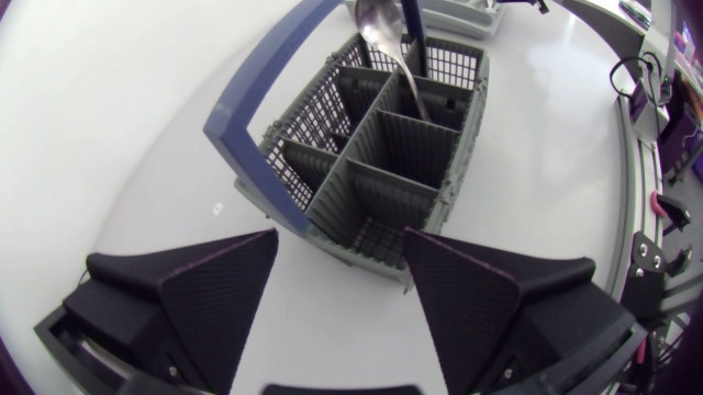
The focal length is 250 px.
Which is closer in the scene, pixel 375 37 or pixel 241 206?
pixel 375 37

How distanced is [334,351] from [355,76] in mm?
282

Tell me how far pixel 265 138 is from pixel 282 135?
0.65 inches

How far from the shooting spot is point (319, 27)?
21.03 inches

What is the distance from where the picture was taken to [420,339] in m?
0.192

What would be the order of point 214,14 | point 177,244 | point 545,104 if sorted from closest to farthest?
point 545,104, point 177,244, point 214,14

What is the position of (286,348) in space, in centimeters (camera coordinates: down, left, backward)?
(18.3, 5.9, -21.9)

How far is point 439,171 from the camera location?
0.211m

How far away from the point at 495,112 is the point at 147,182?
0.682 m

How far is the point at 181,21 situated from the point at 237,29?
0.175 meters

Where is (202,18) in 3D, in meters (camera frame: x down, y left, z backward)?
(-0.419, 0.360, -0.473)

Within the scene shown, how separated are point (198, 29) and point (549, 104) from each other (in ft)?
2.516

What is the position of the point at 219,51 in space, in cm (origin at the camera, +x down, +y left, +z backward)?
(-35.4, 33.7, -56.2)

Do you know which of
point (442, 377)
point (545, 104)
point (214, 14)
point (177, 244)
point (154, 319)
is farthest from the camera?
point (214, 14)

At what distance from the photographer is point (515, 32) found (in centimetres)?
35.6

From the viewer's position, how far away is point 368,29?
185 millimetres

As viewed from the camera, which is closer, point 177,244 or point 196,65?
point 177,244

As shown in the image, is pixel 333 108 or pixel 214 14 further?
pixel 214 14

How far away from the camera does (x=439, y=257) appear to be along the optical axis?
7.1cm

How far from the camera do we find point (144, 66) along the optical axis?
414mm

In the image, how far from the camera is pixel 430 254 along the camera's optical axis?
7.8 centimetres

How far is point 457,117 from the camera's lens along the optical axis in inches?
8.17

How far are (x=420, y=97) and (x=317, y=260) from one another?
19.7cm
